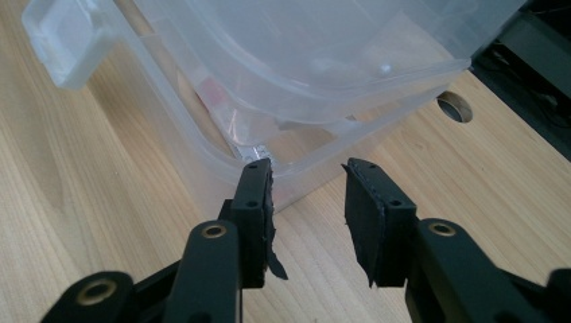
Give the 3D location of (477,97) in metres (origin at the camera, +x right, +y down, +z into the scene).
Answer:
(0.248, -0.082, 0.374)

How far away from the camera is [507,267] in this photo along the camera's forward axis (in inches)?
10.08

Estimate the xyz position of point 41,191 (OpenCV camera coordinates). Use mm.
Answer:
(-161, 20, 192)

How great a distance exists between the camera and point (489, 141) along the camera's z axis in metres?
0.34

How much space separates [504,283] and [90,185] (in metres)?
0.23

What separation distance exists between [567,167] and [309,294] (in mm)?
366

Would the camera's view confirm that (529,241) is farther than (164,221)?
Yes

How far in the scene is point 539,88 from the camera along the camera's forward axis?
1607mm

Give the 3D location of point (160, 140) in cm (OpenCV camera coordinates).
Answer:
(-9.8, -1.7, 23.2)

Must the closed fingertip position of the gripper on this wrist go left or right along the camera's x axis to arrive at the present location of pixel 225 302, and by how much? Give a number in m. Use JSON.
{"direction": "left", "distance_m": 0.019}

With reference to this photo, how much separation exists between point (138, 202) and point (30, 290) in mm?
72

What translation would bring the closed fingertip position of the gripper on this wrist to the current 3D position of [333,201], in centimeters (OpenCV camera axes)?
(3.2, 2.7, 13.2)

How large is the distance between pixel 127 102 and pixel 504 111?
0.43m

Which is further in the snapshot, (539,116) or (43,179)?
(539,116)

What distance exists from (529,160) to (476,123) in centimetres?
7.3

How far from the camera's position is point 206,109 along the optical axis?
25.5 cm

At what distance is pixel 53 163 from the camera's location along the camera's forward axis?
0.20 m

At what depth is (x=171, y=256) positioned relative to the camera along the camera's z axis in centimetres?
19.3

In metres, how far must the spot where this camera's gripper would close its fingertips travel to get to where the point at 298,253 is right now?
0.12

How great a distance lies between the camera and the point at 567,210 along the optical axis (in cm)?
31.2

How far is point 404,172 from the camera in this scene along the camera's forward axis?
28.0 centimetres

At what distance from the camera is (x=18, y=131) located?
20.7cm

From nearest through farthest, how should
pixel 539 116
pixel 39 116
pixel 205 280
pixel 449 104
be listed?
pixel 205 280 → pixel 39 116 → pixel 449 104 → pixel 539 116

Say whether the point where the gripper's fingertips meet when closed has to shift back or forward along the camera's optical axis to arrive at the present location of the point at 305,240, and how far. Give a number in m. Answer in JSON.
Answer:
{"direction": "forward", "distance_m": 0.109}

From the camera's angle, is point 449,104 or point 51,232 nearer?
point 51,232

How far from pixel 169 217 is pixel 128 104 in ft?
0.34

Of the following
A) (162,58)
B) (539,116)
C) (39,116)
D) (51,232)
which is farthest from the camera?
(539,116)
